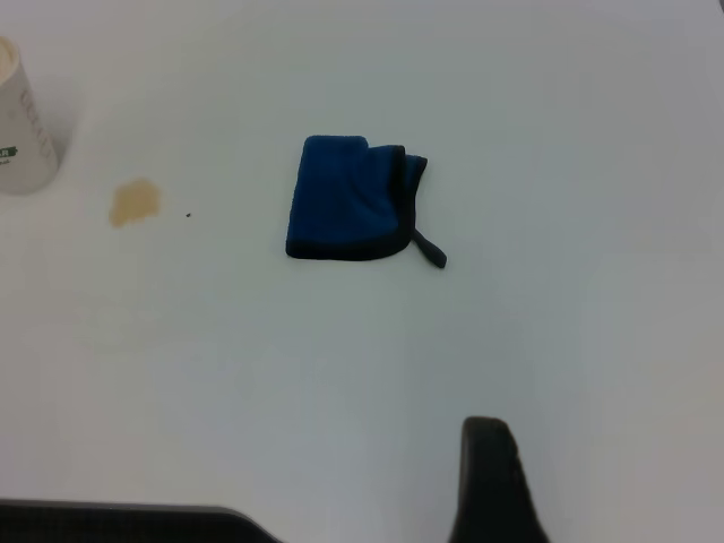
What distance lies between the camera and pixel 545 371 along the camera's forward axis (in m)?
0.500

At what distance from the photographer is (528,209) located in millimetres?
579

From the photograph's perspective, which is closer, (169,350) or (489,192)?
(169,350)

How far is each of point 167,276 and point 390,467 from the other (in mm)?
236

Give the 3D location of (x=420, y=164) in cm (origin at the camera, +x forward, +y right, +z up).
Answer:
(59.8, 5.6, 9.8)

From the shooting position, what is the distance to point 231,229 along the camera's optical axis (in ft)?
1.904

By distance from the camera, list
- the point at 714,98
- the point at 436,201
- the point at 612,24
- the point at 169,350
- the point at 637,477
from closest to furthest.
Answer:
1. the point at 637,477
2. the point at 169,350
3. the point at 436,201
4. the point at 714,98
5. the point at 612,24

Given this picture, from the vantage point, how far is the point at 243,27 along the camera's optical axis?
72.2 centimetres

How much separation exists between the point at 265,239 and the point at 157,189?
113 millimetres

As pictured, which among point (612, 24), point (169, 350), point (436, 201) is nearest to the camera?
point (169, 350)

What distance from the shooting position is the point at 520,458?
467 millimetres

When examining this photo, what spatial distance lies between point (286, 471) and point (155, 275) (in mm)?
197

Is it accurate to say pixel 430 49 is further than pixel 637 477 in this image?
Yes

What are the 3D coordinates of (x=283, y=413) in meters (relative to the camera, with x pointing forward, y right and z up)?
(0.490, -0.052, -0.097)

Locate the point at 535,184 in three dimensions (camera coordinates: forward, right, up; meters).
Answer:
(0.593, 0.154, 0.080)

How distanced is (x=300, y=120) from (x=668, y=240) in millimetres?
337

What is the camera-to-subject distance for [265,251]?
1.857ft

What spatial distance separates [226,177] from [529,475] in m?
0.353

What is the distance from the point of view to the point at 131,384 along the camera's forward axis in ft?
1.663

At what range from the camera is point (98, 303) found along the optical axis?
1.787 ft

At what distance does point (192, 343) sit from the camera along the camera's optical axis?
1.716 ft

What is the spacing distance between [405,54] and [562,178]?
210 millimetres

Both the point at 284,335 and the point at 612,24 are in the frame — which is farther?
the point at 612,24
